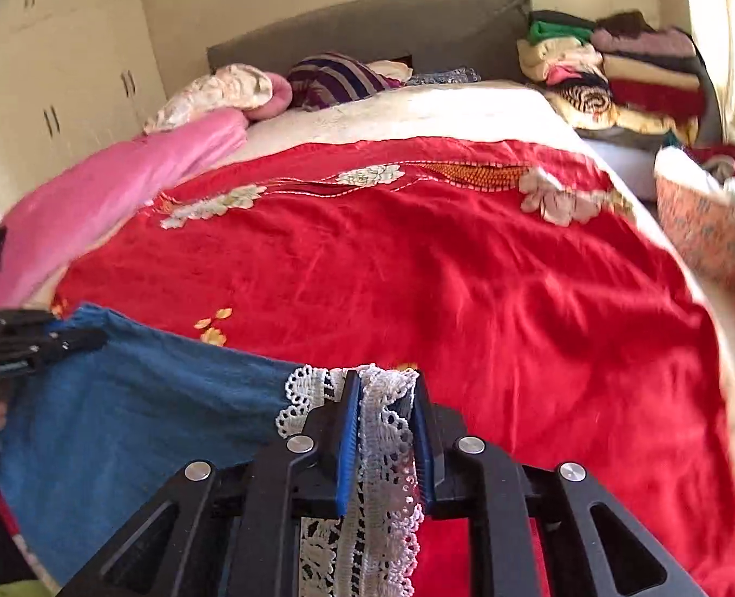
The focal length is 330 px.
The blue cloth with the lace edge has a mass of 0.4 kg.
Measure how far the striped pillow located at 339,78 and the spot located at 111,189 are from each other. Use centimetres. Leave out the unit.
106.3
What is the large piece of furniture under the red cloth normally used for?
It is a bed, which is normally used for sleeping on.
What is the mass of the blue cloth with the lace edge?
The blue cloth with the lace edge has a mass of 0.4 kg.
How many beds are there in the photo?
There is one bed.
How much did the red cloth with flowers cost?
The photo can't show its price.
